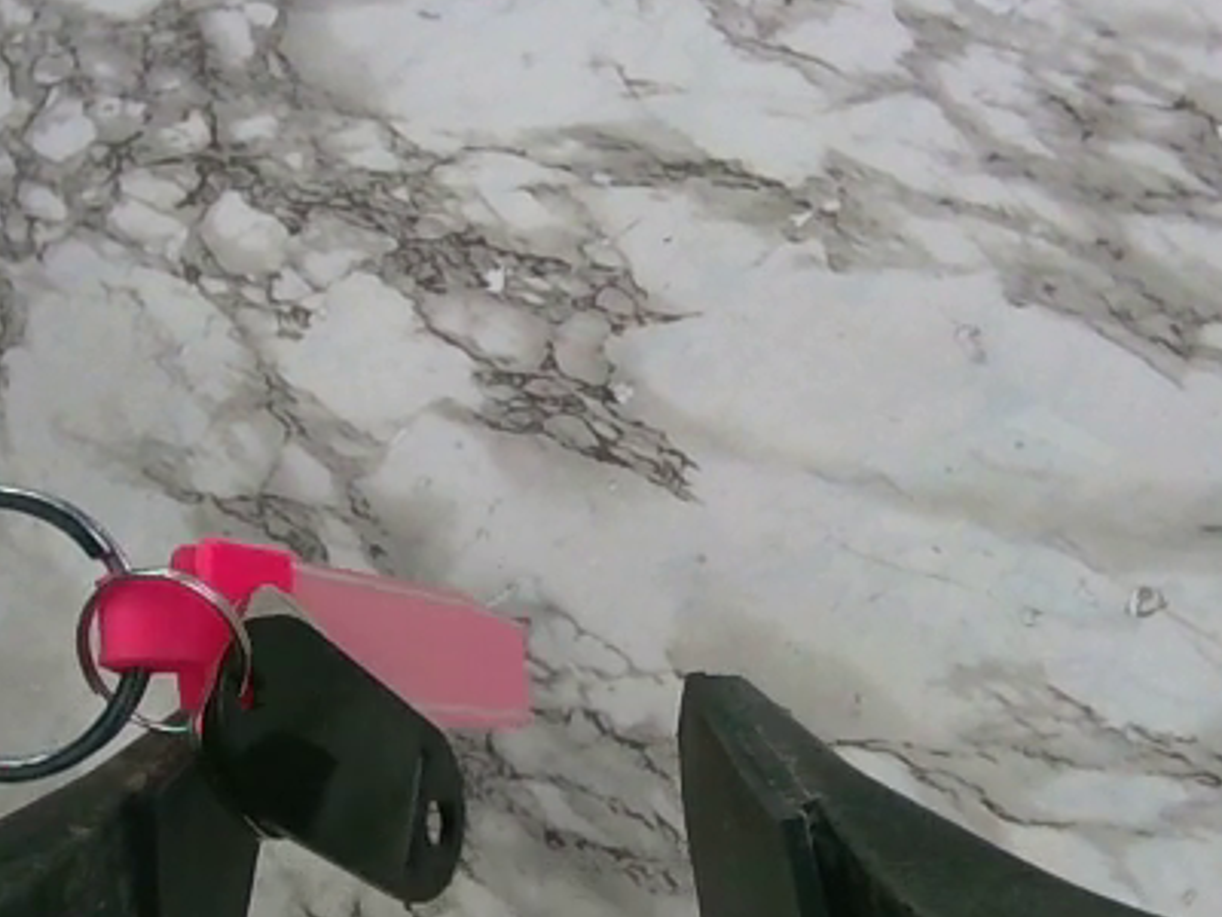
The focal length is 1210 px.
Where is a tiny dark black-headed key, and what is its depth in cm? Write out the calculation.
Location: (328, 759)
Edge pixels: (302, 841), (383, 687)
Span in pixels = √((383 - 302)² + (841 - 687)²) = 174 px
True span ≈ 1.9 cm
Distance = focal length × true span / span in pixels = 1210 × 1.9 / 174 = 13.2 cm
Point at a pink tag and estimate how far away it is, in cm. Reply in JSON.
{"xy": [438, 649], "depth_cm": 16.8}
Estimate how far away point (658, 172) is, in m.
0.349
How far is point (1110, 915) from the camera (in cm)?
7.5
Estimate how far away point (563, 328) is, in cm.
32.4
